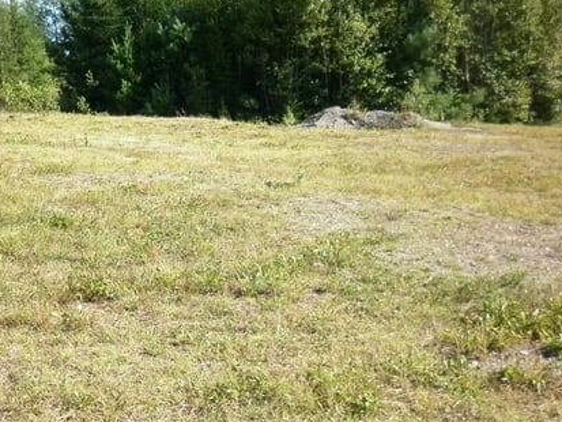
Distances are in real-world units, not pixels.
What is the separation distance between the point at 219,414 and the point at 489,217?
5.60m

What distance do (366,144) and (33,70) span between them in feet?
71.0

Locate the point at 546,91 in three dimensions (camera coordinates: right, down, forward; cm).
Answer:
(933, -424, 2538)

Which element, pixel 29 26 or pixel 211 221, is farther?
pixel 29 26

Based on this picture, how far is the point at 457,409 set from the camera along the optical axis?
12.1 ft

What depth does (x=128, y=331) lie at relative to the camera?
447 cm

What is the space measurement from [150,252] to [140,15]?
20.7 m

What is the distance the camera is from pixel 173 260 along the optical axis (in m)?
5.99

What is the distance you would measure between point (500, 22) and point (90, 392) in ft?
76.9

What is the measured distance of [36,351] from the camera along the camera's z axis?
407 centimetres

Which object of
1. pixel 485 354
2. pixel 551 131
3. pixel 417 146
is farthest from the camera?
pixel 551 131

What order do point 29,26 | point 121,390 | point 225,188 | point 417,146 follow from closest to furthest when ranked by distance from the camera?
point 121,390 < point 225,188 < point 417,146 < point 29,26

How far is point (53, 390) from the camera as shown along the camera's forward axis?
11.8 feet

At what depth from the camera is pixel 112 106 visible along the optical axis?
82.1 ft

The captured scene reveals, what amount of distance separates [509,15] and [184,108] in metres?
11.5

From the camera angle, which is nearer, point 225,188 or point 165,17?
point 225,188

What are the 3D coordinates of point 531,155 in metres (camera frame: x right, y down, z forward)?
(4.80, -1.06, 13.76)

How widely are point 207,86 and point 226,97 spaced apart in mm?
811

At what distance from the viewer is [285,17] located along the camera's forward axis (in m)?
22.5

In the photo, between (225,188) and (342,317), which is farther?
(225,188)

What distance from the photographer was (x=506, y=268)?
620 cm

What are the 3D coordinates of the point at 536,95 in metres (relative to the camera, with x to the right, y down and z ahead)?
(9.10, -4.14, 25.62)

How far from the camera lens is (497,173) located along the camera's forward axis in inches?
447
